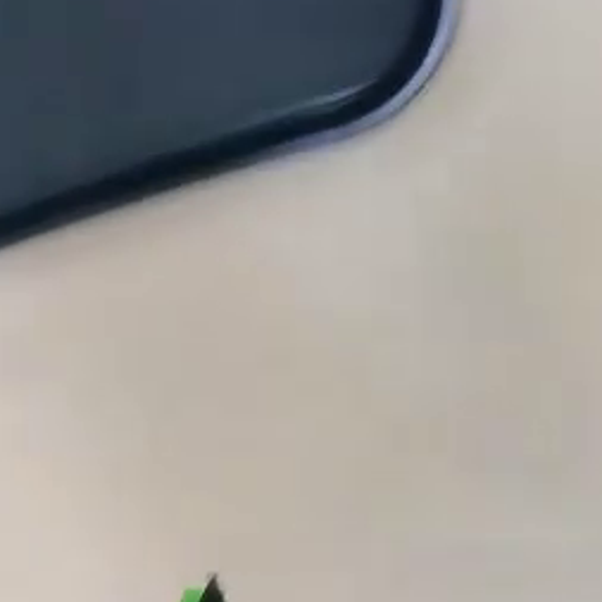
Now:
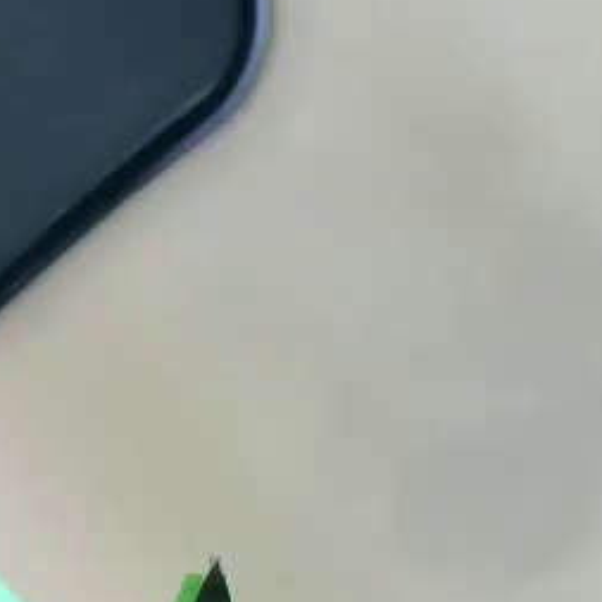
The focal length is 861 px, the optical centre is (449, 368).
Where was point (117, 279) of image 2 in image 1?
[177, 252]
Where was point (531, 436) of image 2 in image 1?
[544, 571]
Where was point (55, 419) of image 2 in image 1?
[55, 370]
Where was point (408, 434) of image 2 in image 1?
[420, 525]
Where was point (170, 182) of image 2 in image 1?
[273, 171]
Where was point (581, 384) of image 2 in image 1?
out of view
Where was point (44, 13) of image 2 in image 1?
out of view
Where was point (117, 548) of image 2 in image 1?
[71, 523]
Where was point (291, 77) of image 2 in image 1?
[447, 112]
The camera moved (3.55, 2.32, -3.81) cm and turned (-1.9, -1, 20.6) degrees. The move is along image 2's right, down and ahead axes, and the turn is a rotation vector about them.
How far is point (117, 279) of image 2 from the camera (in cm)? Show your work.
In image 1: (177, 252)
Lens distortion: too large to triangulate
Estimated depth: about 36.3 cm
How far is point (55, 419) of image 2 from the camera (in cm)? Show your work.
In image 1: (55, 370)
Lens distortion: too large to triangulate
Estimated depth: about 38.3 cm
